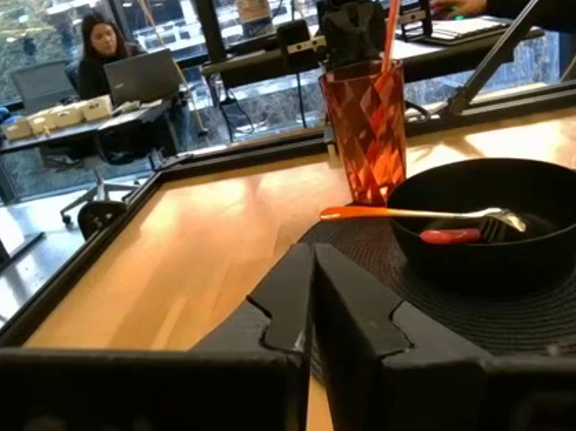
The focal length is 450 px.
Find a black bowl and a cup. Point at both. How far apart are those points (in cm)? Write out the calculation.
Black bowl: at (509, 267), depth ≈ 32.0 cm
Cup: at (365, 108), depth ≈ 47.0 cm
Gap in the image plane ≈ 15.9 cm
Depth gap = 47.0 − 32.0 = 15.0 cm
Distance = √(gap in the image plane² + depth gap²) = √(15.9² + 15.0²) = 21.9 cm
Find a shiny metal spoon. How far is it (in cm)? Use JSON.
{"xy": [476, 215], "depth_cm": 37.6}
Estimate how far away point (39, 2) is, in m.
3.244
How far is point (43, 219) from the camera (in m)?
3.311
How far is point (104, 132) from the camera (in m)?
1.974
